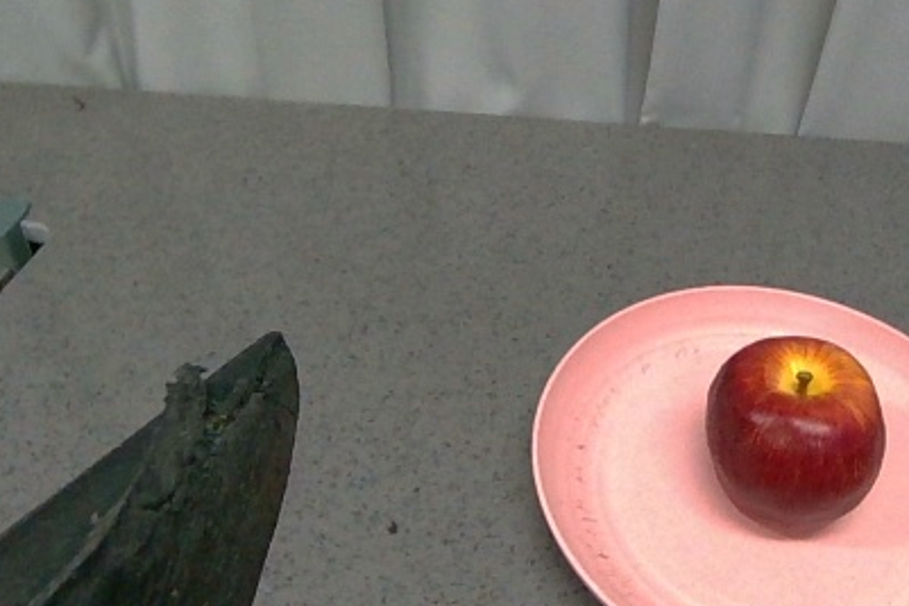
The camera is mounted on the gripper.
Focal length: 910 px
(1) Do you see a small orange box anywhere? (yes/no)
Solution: No
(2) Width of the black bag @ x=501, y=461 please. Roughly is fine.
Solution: I can't answer that: there isn't a black bag in the photo.
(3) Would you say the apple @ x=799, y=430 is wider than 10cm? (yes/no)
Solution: No
